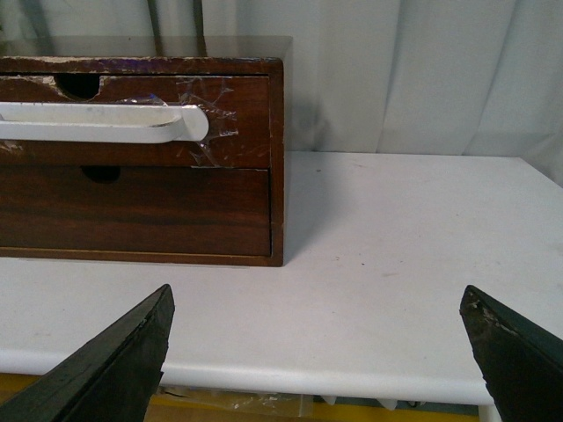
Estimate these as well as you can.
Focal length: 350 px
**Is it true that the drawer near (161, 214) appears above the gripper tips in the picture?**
yes

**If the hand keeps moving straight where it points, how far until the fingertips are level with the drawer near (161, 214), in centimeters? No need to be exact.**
23 centimeters

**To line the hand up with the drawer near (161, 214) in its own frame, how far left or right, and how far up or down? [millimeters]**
131 millimeters left; 107 millimeters down

